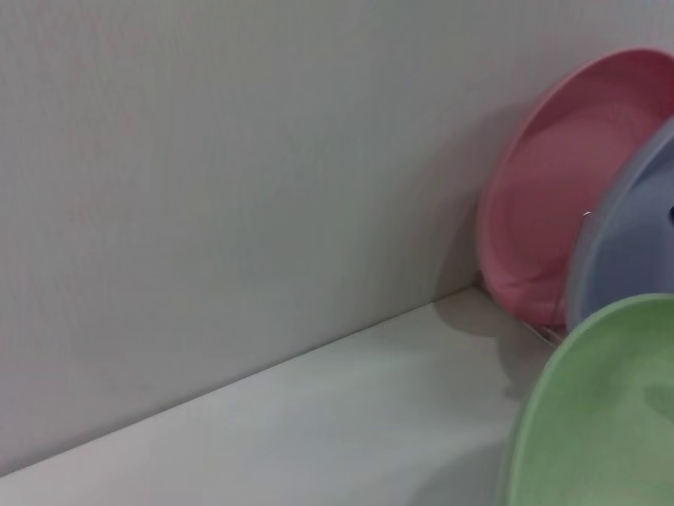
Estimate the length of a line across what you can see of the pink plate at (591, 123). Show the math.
True size ≈ 18.4 cm
Opposite edges: (499, 303), (632, 49)
Size in pixels = √((632 - 499)² + (303 - 49)²) = 287 px
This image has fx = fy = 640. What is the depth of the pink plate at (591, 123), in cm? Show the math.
Depth = focal length × true size / size in pixels = 640 × 18.4 / 287 = 41.0 cm
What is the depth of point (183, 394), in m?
0.449
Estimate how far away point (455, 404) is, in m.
0.430
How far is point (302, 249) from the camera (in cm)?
42.5
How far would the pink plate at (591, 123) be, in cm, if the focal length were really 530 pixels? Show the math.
Depth = focal length × true size / size in pixels = 530 × 18.4 / 287 = 34.0 cm
